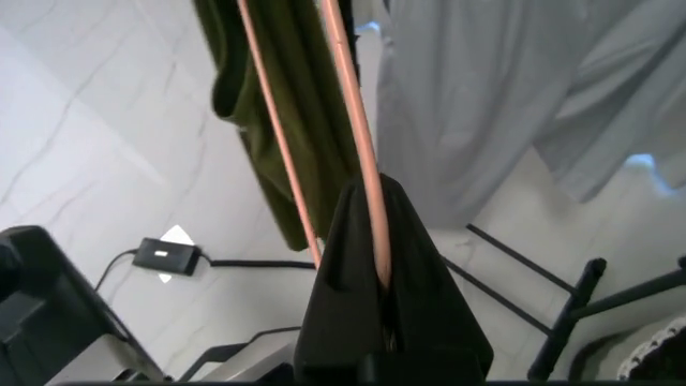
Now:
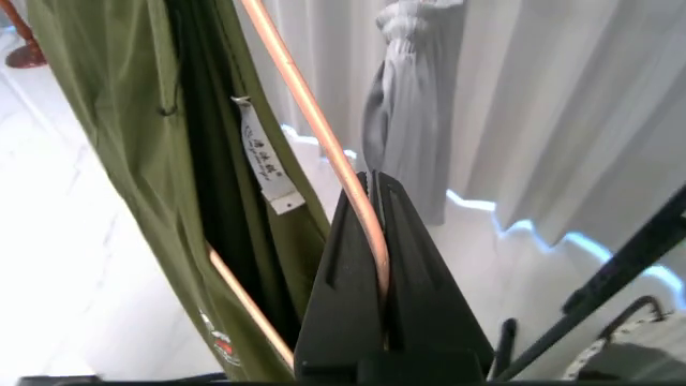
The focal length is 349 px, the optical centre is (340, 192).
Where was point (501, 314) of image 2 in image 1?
[588, 253]
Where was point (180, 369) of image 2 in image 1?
[263, 252]
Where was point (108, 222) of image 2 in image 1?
[202, 113]
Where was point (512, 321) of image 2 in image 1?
[601, 261]
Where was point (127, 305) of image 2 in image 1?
[219, 190]
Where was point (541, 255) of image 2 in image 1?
[653, 196]
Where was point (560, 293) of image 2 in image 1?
[668, 241]
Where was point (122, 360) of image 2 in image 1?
[216, 237]
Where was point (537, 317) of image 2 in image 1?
[631, 263]
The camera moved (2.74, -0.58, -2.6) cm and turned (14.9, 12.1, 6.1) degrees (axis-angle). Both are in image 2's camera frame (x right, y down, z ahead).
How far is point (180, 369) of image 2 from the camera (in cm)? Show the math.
Match in image 1: (263, 252)
Lens distortion: small
With the camera's turn undone = (263, 252) rotated by (-14.9, -12.1, -6.1) degrees = (183, 375)
Shift in y = 375 - 369 = 6 px, too small to triangulate
Depth by eye ≈ 103.4 cm
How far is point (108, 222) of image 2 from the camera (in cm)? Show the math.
Match in image 1: (202, 113)
Lens distortion: small
With the camera's turn undone = (202, 113) rotated by (-14.9, -12.1, -6.1) degrees = (108, 222)
Shift in x = 108 - 108 = 0 px, too small to triangulate
Depth by eye ≈ 144.5 cm
